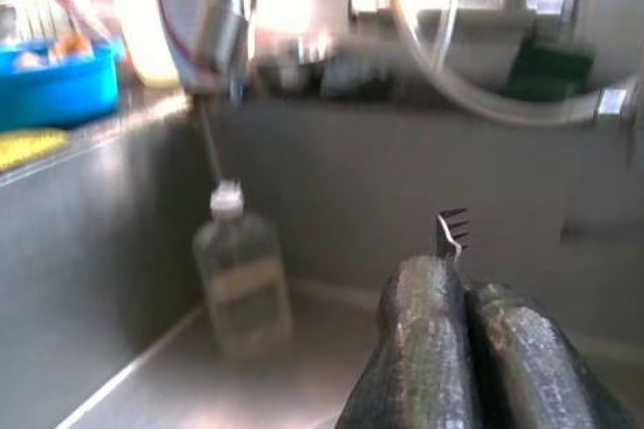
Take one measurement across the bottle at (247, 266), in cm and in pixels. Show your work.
Physical size ≈ 7.5 cm
Endpoints: (201, 278), (280, 259)
Size in pixels = √((280 − 201)² + (278 − 259)²) = 81 px
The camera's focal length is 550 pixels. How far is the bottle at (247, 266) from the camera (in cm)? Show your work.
Distance = focal length × physical size ÷ size in pixels = 550 × 7.5 ÷ 81 = 50.9 cm
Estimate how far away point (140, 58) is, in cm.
57.5
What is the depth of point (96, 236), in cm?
48.2
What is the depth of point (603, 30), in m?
0.424
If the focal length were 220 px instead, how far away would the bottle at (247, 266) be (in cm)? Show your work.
Distance = focal length × physical size ÷ size in pixels = 220 × 7.5 ÷ 81 = 20.4 cm
